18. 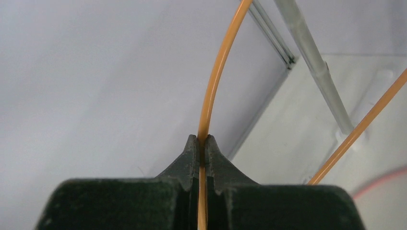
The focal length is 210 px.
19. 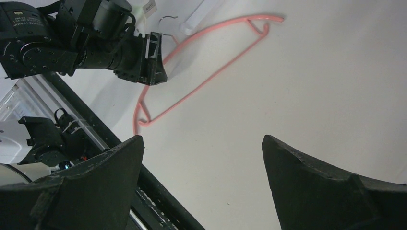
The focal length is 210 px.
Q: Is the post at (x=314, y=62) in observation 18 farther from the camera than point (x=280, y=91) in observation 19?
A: no
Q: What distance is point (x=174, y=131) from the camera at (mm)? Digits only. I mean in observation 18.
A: 651
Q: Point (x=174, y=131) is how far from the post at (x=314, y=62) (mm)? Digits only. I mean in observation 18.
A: 448
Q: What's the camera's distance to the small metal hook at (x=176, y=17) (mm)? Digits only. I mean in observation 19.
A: 505
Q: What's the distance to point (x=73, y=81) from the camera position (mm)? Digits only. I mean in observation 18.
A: 484
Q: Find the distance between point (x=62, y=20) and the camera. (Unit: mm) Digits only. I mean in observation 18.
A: 445
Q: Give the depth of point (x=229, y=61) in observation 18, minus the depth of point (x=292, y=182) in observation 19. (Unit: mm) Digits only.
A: 582
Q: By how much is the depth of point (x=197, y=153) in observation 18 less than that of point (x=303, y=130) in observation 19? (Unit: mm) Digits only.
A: 292
